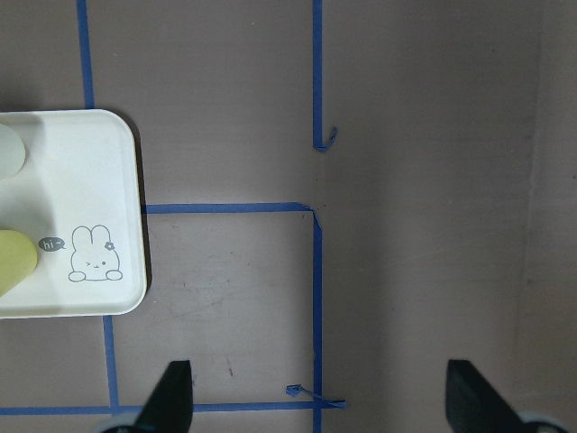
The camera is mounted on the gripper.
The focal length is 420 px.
[request] The point at (89, 161) is how far from the camera? No need to be exact.
[reply] 45 cm
[request] Let me know the depth of the point at (280, 223). No need to be exact.
[reply] 47 cm
[request] How far does the camera sit from the point at (82, 86)? No need to be exact.
[reply] 44 cm
